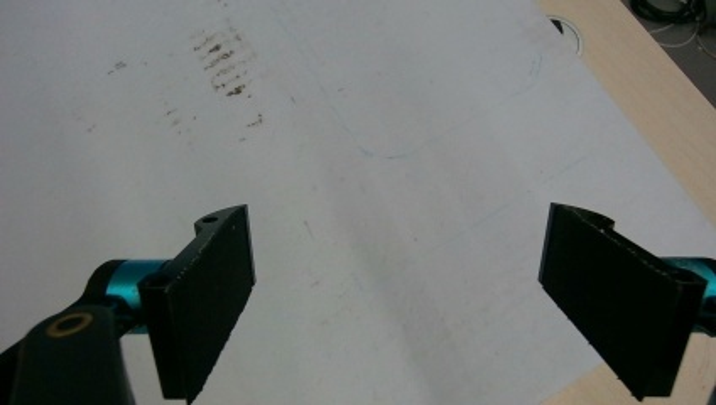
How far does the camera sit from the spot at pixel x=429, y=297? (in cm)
about 26.1cm
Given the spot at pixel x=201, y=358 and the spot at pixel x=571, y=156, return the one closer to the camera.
the spot at pixel x=201, y=358
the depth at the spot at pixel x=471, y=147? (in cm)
about 28.9cm
